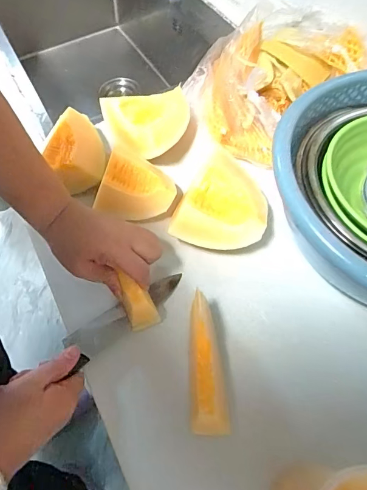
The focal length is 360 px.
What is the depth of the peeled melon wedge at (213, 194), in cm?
47.1
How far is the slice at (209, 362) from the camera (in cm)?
38.1
